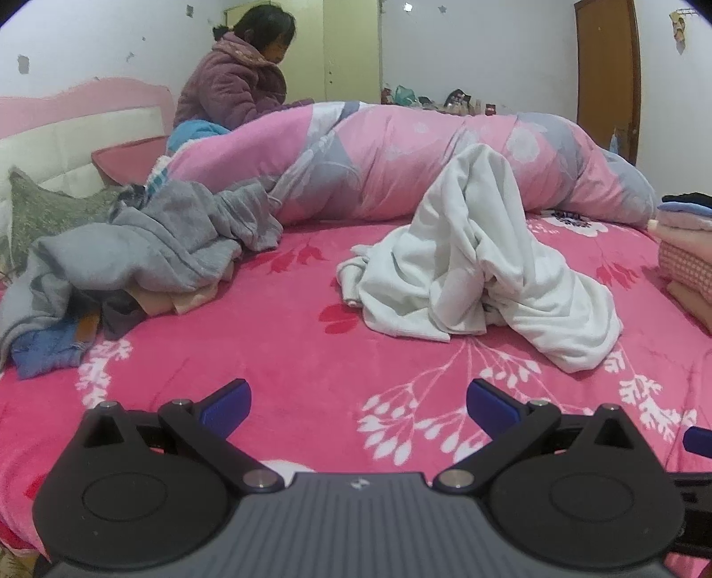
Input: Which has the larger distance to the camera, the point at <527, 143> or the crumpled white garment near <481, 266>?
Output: That's the point at <527, 143>.
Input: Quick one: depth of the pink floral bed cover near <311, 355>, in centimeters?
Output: It's about 34.2 cm away.
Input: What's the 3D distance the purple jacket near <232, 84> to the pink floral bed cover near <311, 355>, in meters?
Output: That's roughly 0.861 m.
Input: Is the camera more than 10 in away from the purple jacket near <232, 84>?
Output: yes
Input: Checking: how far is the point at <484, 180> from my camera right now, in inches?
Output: That's 14.2 in.
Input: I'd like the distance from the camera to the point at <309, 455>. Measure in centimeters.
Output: Depth: 23.7 cm.
